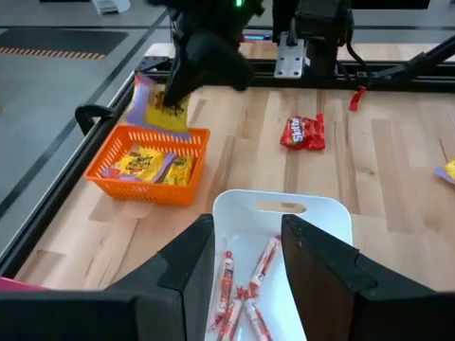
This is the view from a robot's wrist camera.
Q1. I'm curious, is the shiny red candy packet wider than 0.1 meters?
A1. No.

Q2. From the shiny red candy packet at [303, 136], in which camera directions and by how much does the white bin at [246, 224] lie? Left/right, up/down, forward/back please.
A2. 0.096 meters to the left, then 0.117 meters down, then 0.104 meters back.

